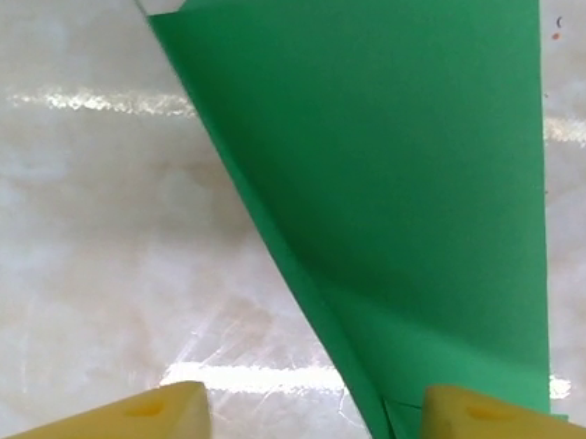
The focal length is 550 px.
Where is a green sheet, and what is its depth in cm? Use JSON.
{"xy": [369, 109], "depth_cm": 12.2}
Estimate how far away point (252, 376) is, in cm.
13.9
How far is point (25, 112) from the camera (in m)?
0.122
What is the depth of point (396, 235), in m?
0.128
